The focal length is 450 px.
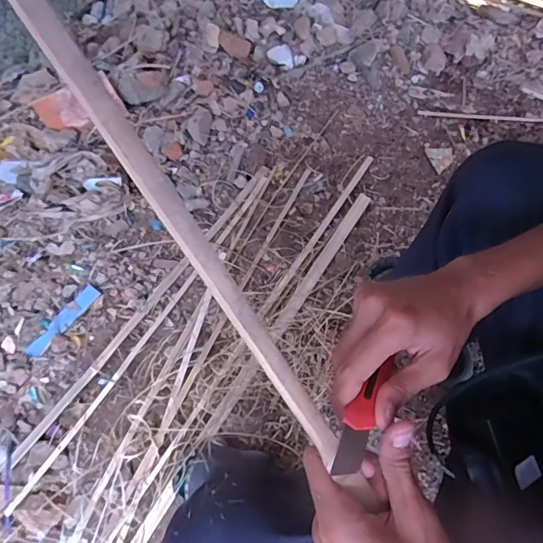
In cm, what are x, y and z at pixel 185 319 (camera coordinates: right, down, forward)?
(-18.7, 10.7, 102.0)

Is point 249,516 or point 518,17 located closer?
point 249,516

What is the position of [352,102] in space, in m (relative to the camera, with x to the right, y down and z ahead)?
(0.218, -0.452, 1.186)

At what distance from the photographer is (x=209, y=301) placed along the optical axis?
0.988m

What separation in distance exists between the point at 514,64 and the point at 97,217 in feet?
3.688

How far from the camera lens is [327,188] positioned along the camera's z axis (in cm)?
110.3

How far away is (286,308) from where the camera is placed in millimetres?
965

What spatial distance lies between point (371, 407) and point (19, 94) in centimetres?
140.1

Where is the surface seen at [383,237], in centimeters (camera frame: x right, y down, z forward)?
(25.9, -7.9, 101.5)

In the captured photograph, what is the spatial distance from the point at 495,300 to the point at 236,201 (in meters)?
0.826

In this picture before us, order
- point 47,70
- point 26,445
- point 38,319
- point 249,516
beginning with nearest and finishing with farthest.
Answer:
point 249,516, point 26,445, point 38,319, point 47,70

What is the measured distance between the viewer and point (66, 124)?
119.4 cm

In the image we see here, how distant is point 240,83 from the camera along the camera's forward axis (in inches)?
49.26

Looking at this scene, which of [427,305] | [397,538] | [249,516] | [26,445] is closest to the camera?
[397,538]

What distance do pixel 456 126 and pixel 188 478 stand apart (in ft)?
3.305

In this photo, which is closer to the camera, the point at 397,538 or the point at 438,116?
the point at 397,538

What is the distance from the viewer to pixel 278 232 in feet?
3.479

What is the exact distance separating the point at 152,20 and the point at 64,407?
43.45 inches

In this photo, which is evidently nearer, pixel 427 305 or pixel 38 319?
pixel 427 305

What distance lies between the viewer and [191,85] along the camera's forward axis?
4.099ft

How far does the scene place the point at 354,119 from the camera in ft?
3.838

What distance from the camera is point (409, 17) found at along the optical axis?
1204mm

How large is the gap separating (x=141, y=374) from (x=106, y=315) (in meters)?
0.160
